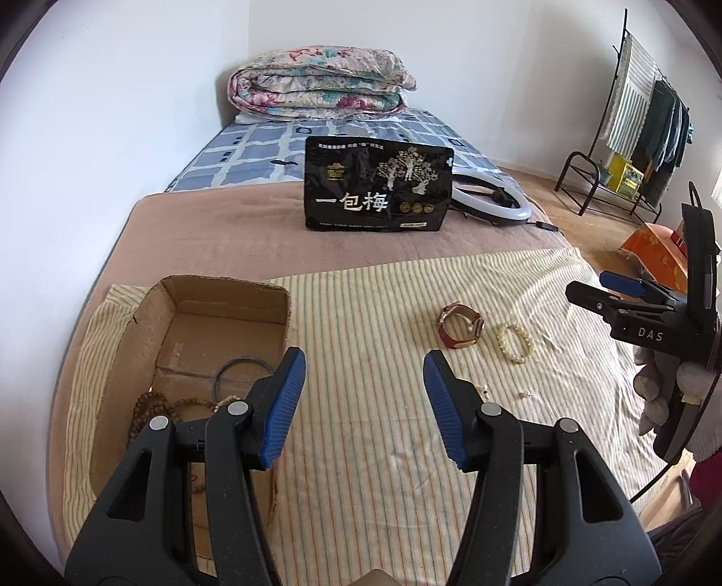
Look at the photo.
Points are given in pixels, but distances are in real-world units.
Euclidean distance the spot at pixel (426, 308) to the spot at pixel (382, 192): 0.194 m
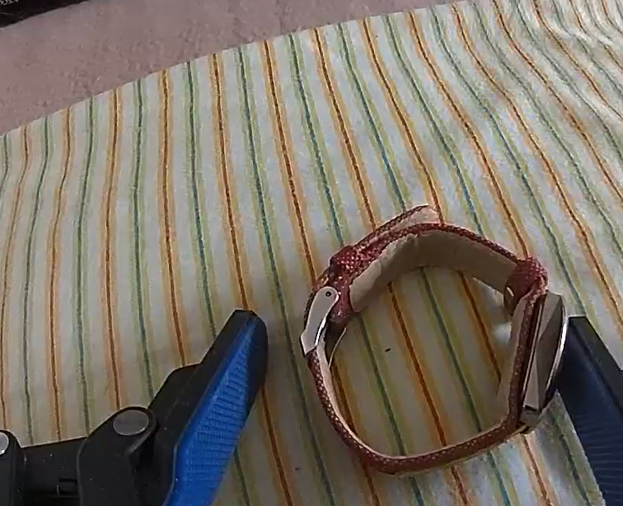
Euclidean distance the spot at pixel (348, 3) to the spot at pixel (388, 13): 0.018 m
